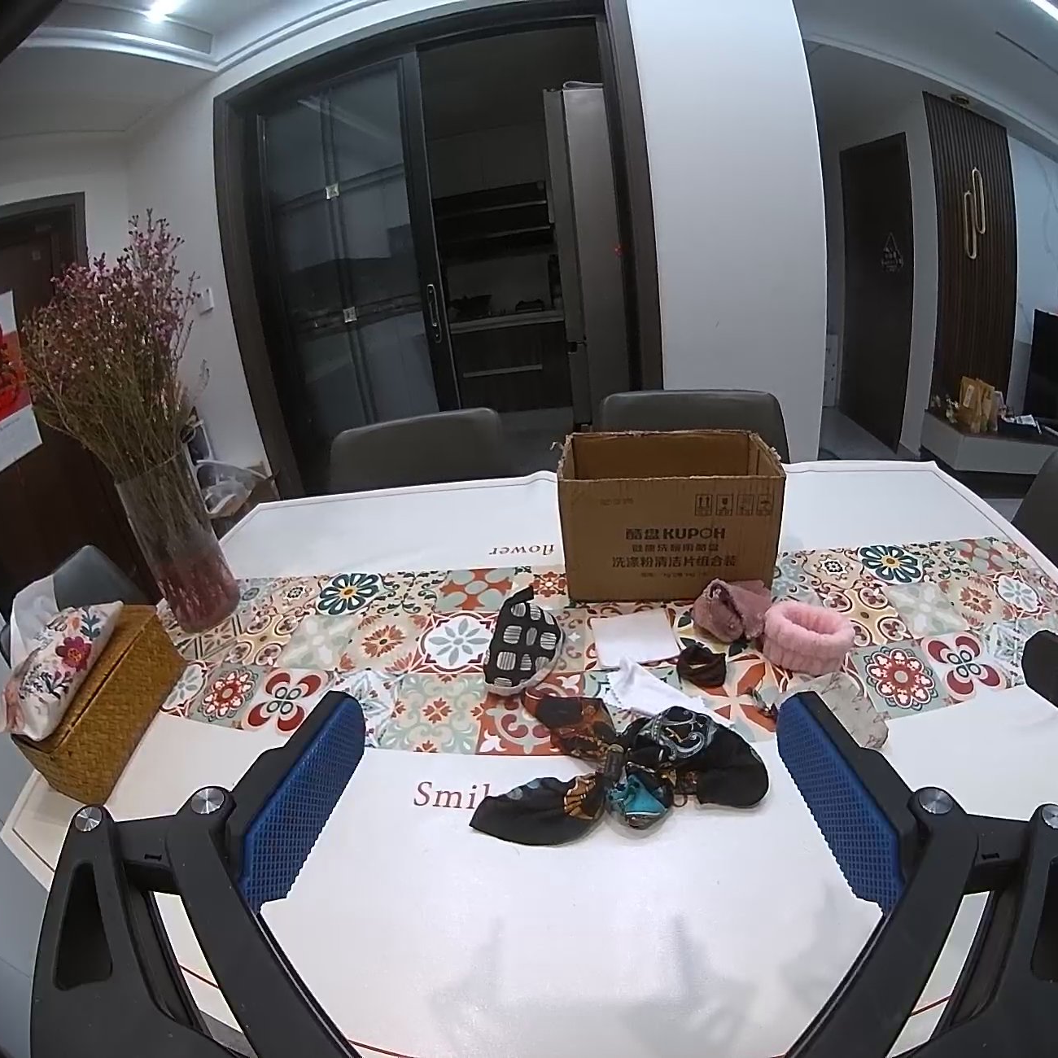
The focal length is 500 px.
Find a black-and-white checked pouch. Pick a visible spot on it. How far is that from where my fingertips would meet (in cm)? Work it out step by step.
Where the fingertips would meet: at (569, 683), depth ~ 13.1 cm
Black-and-white checked pouch: at (524, 648), depth ~ 45.1 cm
Ahead = object depth - fingertip depth = 45.1 - 13.1 = 32.0 cm
Right of the fingertips ~ -4.2 cm
Down from the fingertips ~ 5.2 cm
Total distance = sqrt(ahead**2 + right**2 + down**2) = sqrt(32.0**2 + (-4.2)**2 + 5.2**2) = 32.7 cm
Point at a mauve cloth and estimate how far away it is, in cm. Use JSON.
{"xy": [727, 609], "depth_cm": 45.8}
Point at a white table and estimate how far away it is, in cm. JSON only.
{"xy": [496, 937], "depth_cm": 25.8}
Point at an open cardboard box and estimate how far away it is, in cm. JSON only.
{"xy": [671, 513], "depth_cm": 48.3}
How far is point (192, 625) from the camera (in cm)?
55.9
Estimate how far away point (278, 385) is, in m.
1.673
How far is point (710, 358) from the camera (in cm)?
150.6
